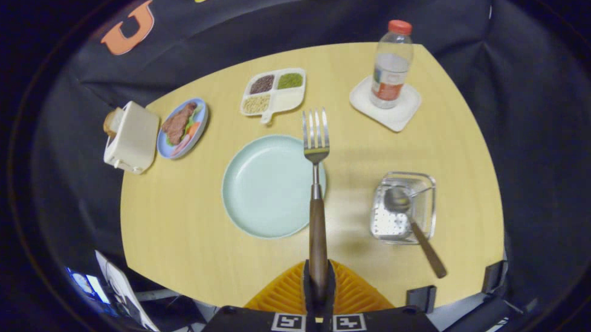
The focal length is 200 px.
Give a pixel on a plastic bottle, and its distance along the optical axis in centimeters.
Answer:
(391,68), 24.7 centimeters

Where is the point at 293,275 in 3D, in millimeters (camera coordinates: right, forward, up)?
(-4, 106, -80)

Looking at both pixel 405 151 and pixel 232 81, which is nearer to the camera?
pixel 405 151

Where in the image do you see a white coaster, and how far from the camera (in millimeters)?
[396,114], 352 millimeters

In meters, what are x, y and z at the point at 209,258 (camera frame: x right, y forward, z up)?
(-0.197, 0.349, -0.222)

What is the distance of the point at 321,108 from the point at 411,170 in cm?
24.1

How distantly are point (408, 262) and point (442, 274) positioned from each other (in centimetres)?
14.7

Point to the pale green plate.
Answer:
(266, 192)

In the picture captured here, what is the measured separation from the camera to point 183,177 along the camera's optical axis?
1.456ft

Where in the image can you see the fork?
(316,162)

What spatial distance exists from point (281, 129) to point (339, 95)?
16.1 cm

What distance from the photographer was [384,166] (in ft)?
1.070

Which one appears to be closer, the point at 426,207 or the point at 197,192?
the point at 426,207

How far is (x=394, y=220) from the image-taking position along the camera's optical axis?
0.924 ft

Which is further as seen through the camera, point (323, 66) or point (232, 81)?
point (232, 81)

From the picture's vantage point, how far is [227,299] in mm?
306

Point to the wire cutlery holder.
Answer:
(384, 225)

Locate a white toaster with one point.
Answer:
[131,137]

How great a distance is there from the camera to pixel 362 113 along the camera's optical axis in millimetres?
380

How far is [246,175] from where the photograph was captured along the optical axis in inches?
15.22

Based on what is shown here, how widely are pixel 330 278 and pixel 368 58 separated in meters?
0.577

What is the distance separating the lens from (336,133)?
14.83 inches

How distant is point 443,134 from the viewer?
1.029 feet
